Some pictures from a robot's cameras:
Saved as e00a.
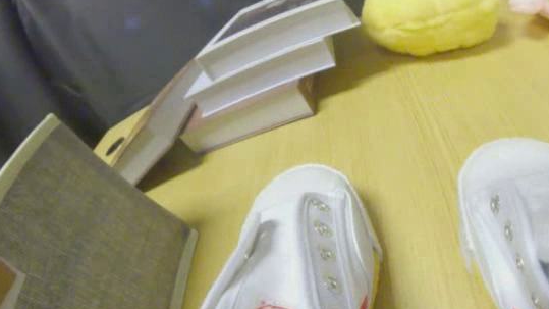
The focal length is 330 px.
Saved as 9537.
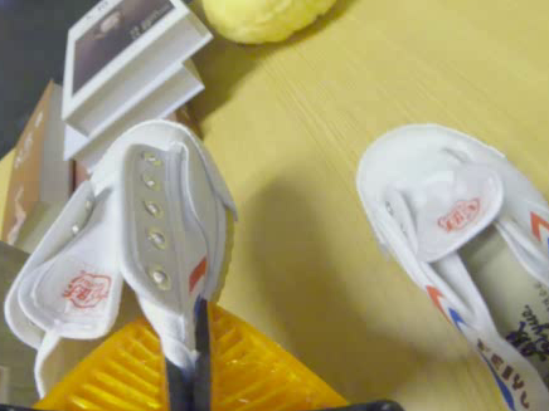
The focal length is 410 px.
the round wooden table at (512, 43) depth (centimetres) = 28.0
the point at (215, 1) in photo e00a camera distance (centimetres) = 73.9
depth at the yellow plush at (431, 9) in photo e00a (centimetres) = 29.7
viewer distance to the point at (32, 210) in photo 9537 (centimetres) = 37.8
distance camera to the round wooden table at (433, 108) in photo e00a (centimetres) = 27.6
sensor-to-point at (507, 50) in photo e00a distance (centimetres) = 31.0
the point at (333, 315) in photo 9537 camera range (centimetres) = 25.9
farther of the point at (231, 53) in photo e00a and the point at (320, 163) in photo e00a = point at (231, 53) in photo e00a
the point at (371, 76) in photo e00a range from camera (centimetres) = 37.7
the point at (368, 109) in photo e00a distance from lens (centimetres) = 32.0
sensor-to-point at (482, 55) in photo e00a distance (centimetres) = 32.0
